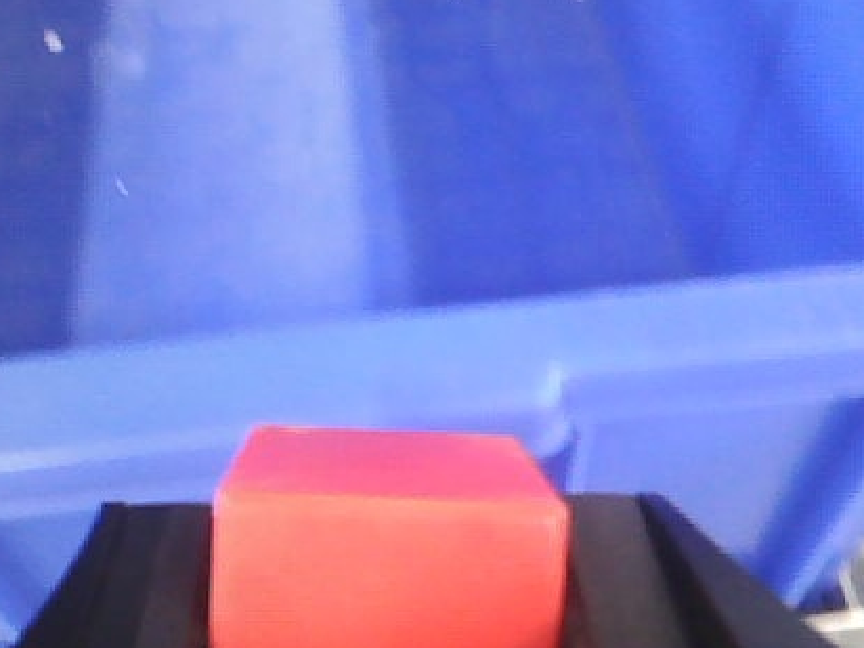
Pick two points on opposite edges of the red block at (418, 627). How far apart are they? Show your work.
Physical size ~ 3.1 cm
Edges: (210, 627), (558, 627)
Size in pixels = 558 - 210 = 348 px
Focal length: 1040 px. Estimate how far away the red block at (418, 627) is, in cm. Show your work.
Depth = focal length * physical size / size in pixels = 1040 * 3.1 / 348 = 9.3 cm
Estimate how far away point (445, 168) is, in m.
0.46
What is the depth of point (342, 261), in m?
0.43
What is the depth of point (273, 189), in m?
0.46
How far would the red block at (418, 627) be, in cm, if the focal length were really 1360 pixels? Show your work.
Depth = focal length * physical size / size in pixels = 1360 * 3.1 / 348 = 12.1 cm
